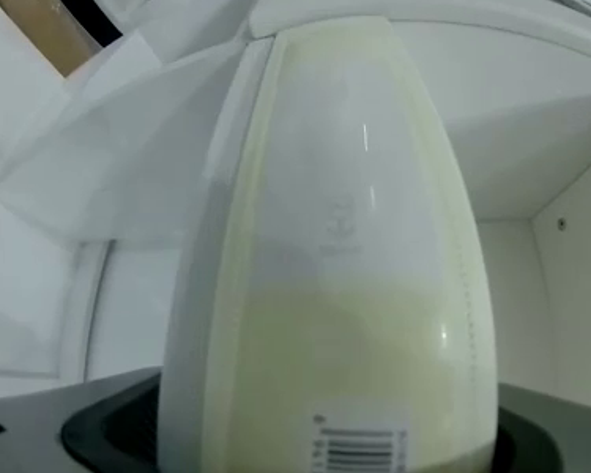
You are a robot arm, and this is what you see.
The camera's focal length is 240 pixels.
Operator: Compute the depth of the spot at pixel (304, 199) in camera coordinates. Use m.
Robot: 0.090
Operator: Distance of the spot at pixel (508, 216) from the lens, in m?
Robot: 0.236
Operator: Let me know the depth of the spot at pixel (481, 130). Use m.
Robot: 0.144
Operator: What distance is the spot at pixel (139, 79) from the camera at, in m?
Robot: 0.131
Operator: depth of the spot at pixel (226, 238)
Use m.
Robot: 0.085
Operator: Check whether the distance from the camera to the spot at pixel (205, 316) exceeds 0.2 m.
Robot: no
Operator: Need depth of the spot at pixel (185, 194) from the camera. Use m.
Robot: 0.260
